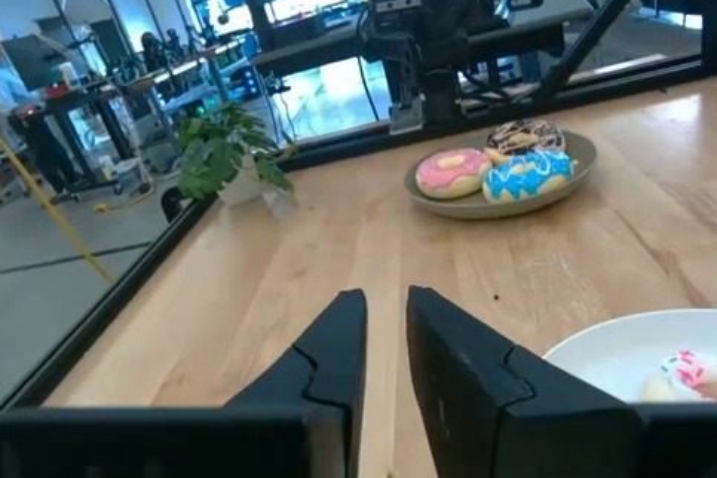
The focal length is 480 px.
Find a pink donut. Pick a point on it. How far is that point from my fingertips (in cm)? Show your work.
Where the fingertips would meet: at (381, 299), depth ≈ 11.0 cm
Pink donut: at (449, 174), depth ≈ 49.4 cm
Forward = object depth - fingertip depth = 49.4 - 11.0 = 38.4 cm
Right of the fingertips ≈ 10.5 cm
Down from the fingertips ≈ -6.1 cm
Total distance = √(forward² + right² + down²) = √(38.4² + 10.5² + (-6.1)²) = 40.3 cm
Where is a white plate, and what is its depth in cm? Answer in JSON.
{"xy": [615, 352], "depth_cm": 26.4}
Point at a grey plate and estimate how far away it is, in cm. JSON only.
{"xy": [469, 208], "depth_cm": 44.0}
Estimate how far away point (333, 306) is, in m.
0.10
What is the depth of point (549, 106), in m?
0.67
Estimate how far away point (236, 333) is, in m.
0.40
